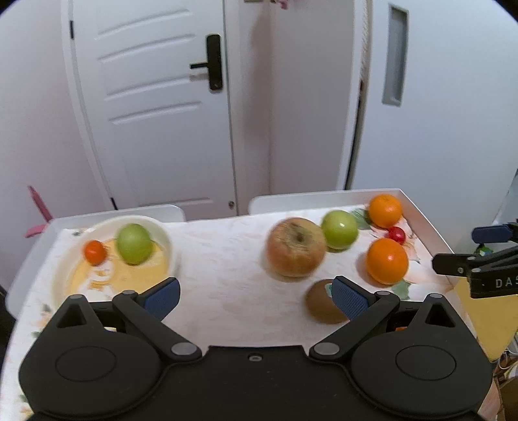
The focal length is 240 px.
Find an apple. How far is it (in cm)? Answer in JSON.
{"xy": [339, 225], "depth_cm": 30.0}
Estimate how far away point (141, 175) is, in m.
1.207
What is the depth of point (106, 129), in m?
1.000
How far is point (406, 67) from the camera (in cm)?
30.0
